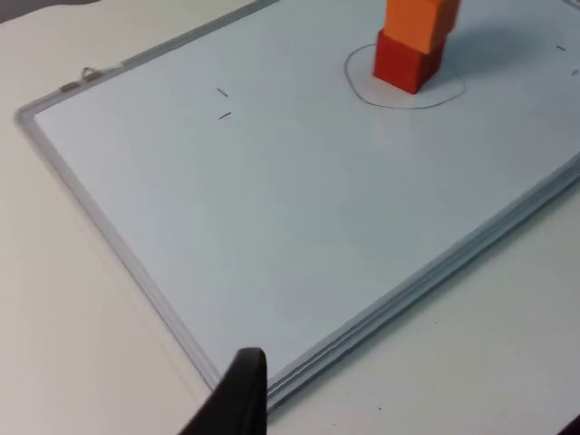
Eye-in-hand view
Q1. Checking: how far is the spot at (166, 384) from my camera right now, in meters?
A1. 0.393 m

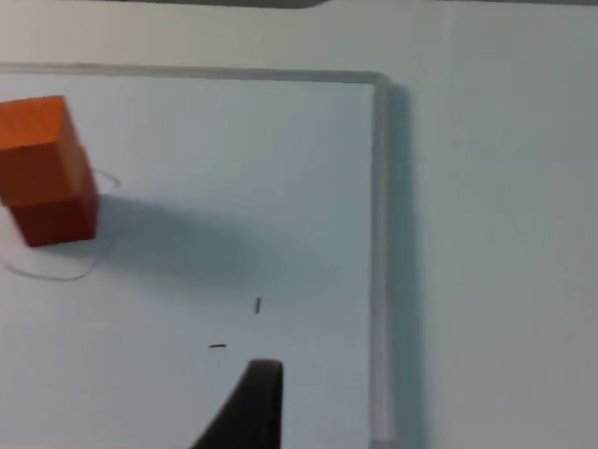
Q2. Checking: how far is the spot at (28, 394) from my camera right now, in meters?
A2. 0.419 m

